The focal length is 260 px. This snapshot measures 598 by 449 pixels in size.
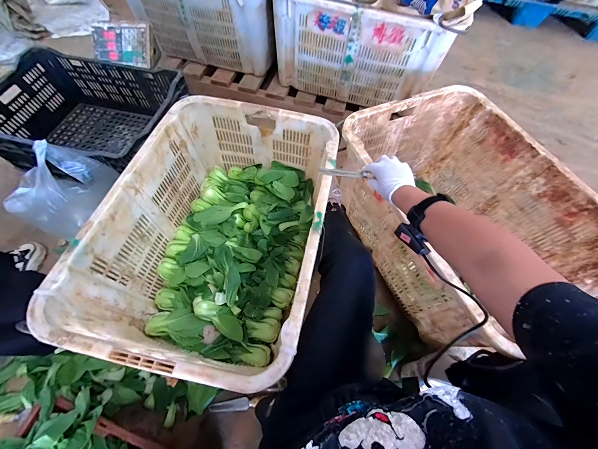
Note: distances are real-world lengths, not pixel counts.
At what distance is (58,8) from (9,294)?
2.027 m

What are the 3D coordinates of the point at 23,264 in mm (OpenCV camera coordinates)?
(-839, 123, 785)

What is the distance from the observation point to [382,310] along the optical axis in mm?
824

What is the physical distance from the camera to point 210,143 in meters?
0.867

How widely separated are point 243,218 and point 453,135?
77.9cm

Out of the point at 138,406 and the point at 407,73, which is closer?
the point at 138,406

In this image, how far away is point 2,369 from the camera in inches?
27.27

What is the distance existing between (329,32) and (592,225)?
926mm

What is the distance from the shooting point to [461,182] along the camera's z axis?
92.6cm

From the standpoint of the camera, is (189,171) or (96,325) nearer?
(96,325)

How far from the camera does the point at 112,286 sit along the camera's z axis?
23.93 inches

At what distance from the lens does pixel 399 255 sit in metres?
0.696

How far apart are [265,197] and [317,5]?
624 mm

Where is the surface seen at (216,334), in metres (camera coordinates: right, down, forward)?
(-0.246, 0.326, 0.768)

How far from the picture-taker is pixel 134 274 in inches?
26.95

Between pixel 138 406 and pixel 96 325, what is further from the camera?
pixel 138 406

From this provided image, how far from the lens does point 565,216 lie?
26.79 inches

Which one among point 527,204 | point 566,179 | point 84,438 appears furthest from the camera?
point 527,204

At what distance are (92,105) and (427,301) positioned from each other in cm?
142.8

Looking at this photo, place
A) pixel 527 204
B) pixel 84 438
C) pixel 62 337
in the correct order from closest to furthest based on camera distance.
pixel 62 337 < pixel 84 438 < pixel 527 204

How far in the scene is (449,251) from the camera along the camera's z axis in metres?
0.387

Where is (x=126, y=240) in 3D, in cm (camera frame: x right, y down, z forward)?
(-42.5, 3.8, 63.3)

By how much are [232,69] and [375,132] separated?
2.497 ft
